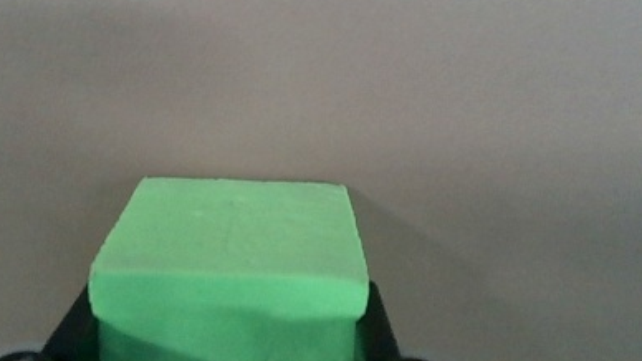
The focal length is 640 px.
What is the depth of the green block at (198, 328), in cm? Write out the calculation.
True size ≈ 5.1 cm
Endpoints: (101, 328), (354, 328)
Size in the image = 354 − 101 = 253 px
Distance = focal length × true size / size in the image = 640 × 5.1 / 253 = 12.9 cm
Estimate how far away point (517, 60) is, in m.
0.179
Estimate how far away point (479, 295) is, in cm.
19.3
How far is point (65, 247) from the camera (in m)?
0.189
